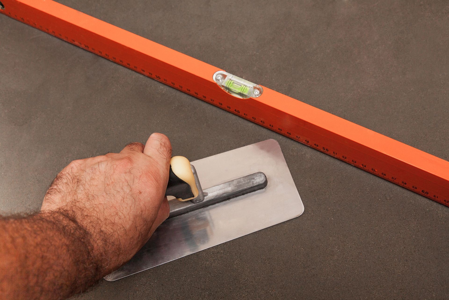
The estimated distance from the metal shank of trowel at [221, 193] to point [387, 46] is 25.5 cm.
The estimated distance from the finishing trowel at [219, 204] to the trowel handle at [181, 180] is 7.3 cm.
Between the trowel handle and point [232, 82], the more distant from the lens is point [232, 82].
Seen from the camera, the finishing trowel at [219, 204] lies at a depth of 45.3 cm.
